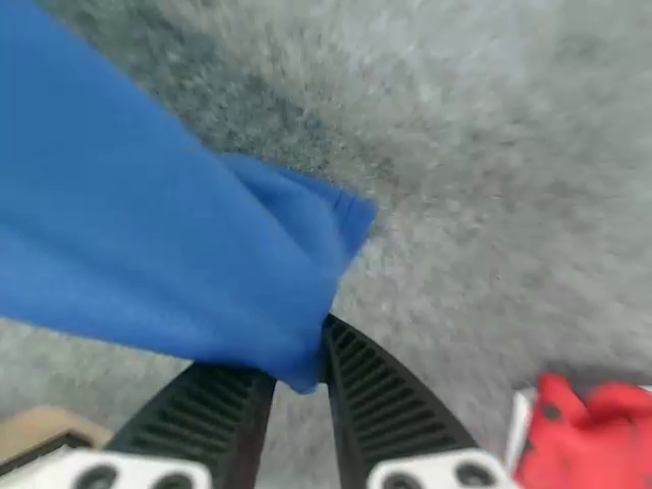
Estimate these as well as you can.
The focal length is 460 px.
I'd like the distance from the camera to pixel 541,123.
231 mm
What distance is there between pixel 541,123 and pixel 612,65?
45 mm
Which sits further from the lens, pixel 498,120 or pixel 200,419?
pixel 498,120
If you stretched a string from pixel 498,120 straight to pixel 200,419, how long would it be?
200 mm
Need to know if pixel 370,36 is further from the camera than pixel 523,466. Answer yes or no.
no
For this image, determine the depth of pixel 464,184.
234 mm
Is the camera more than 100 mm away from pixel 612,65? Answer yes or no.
yes
